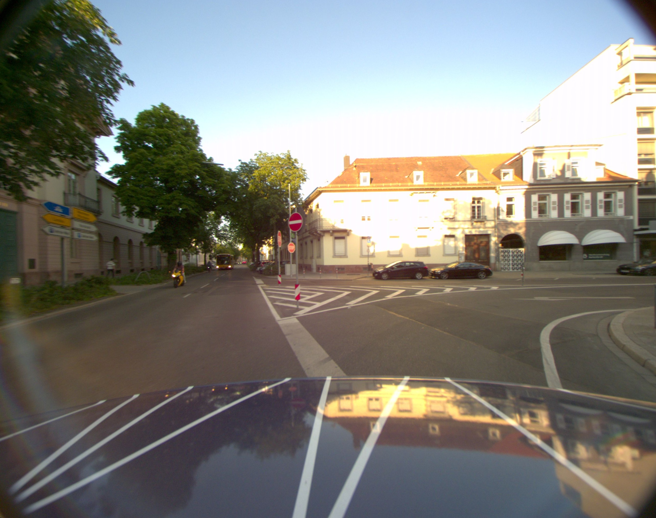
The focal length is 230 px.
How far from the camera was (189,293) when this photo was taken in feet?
40.7

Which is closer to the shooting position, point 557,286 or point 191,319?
point 191,319

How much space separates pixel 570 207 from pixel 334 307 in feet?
89.9

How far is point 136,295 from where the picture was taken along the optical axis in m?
12.7

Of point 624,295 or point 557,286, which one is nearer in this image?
point 624,295

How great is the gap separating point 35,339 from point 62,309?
4.31 m

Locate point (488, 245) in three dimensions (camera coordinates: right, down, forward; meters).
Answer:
(15.55, -1.57, 22.55)

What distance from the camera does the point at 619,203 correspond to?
21.7m

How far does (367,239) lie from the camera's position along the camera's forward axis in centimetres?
2293

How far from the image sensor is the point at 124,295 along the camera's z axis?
12.6 meters

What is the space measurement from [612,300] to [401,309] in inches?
357

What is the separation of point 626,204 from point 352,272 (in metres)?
26.6

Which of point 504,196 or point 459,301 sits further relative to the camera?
point 504,196

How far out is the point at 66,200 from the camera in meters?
16.6

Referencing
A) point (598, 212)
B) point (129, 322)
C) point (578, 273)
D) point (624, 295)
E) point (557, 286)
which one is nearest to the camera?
point (129, 322)

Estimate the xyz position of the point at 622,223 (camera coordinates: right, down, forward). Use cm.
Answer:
(2777, -359, 2179)

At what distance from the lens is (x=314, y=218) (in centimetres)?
2577

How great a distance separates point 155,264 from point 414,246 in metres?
35.9

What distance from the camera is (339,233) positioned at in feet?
74.9

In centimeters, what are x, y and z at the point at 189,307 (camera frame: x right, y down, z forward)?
(-511, 169, 842)

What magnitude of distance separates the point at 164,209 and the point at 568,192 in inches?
1550

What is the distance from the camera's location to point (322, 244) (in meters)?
23.3

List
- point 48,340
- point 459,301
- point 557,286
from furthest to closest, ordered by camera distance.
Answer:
point 557,286 → point 459,301 → point 48,340
